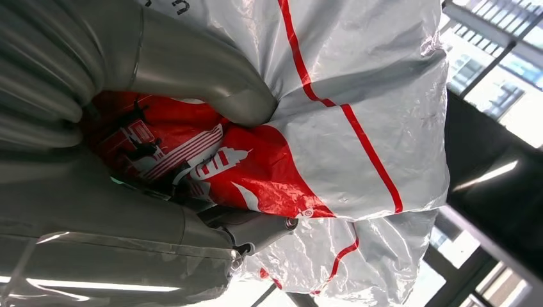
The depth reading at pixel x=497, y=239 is 38.5 cm.
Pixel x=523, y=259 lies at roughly 37.3 cm from the camera.
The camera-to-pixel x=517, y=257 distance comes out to 37.6 cm.
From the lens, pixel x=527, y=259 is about 37.2 cm away.
